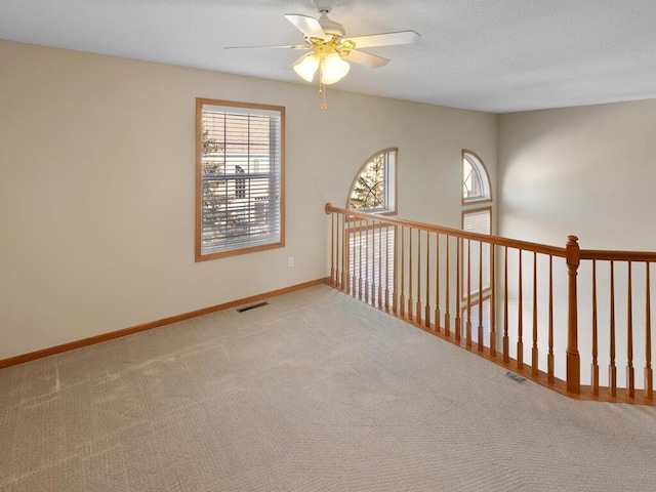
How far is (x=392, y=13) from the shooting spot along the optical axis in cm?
236

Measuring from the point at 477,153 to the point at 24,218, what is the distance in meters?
6.14

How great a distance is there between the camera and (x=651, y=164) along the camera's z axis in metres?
5.32

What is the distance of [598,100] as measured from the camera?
214 inches

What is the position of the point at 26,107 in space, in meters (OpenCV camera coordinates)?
(-2.10, -0.97, 2.87)

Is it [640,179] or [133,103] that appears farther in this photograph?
[640,179]

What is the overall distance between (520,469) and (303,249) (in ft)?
10.3

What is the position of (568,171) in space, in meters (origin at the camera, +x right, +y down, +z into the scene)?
(3.58, -1.11, 6.14)

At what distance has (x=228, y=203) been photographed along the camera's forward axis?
4.04 meters

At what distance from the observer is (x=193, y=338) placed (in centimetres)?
341

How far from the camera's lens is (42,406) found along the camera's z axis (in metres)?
2.44

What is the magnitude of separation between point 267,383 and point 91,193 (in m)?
2.01

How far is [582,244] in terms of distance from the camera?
6.09 m

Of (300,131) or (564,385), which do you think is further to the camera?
(300,131)

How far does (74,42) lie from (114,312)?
6.70ft

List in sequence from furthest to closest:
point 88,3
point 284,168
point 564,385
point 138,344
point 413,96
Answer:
point 413,96 → point 284,168 → point 138,344 → point 564,385 → point 88,3

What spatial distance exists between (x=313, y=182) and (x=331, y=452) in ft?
10.3

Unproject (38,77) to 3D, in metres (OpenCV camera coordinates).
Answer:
(-2.04, -1.19, 2.90)

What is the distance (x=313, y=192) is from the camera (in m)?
4.66

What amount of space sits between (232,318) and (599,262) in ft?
16.9

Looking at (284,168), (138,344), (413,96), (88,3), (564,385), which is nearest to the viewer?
(88,3)

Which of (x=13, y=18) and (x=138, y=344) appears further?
(x=138, y=344)

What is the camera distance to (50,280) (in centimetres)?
309
